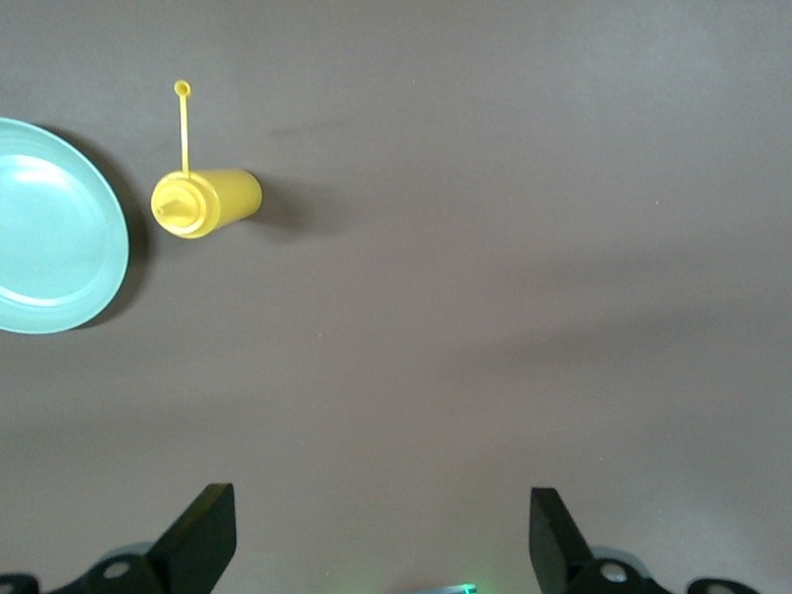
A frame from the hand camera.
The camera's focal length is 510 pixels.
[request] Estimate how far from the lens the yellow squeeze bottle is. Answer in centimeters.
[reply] 35.1 centimetres
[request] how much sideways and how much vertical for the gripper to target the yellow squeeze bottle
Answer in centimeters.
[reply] left: 14.7 centimetres, up: 11.6 centimetres
